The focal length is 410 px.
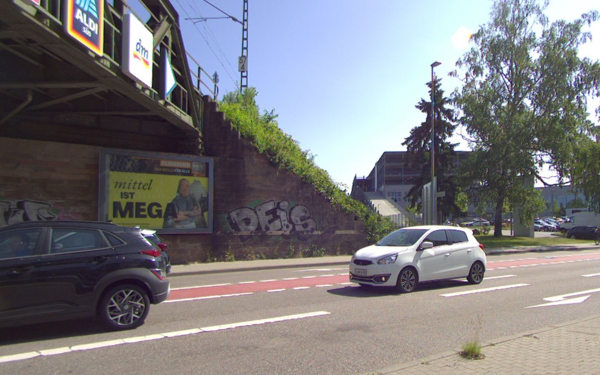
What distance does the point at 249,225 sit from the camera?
17431mm

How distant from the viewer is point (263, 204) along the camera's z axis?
1786cm

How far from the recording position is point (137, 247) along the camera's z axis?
6.45m

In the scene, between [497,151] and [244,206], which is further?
[497,151]

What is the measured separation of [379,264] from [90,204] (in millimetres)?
10518

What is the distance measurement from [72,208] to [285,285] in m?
8.55

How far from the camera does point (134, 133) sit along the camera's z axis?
55.9ft

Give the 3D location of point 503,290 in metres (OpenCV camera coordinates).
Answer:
(4.36, 2.11, 8.52)

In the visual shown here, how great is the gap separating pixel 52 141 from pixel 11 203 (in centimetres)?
224

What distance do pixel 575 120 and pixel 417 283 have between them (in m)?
33.1

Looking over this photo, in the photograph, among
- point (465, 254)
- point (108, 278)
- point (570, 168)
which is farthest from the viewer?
point (570, 168)

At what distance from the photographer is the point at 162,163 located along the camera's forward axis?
15587 mm

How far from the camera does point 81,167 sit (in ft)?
47.6

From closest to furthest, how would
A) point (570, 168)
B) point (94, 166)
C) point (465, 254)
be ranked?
point (465, 254), point (94, 166), point (570, 168)

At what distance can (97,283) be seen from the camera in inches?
235

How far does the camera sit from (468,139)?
3929 centimetres

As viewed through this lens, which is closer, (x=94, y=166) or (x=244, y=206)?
(x=94, y=166)

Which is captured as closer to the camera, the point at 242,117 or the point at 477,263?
the point at 477,263

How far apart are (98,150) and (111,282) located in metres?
9.55

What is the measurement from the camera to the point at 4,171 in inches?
531

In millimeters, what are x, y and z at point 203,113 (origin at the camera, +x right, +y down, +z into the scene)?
(-3998, -2935, 17733)

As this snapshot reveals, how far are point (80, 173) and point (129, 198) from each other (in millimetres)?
1692

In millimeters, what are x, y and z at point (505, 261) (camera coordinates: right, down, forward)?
(7981, 2742, 15483)
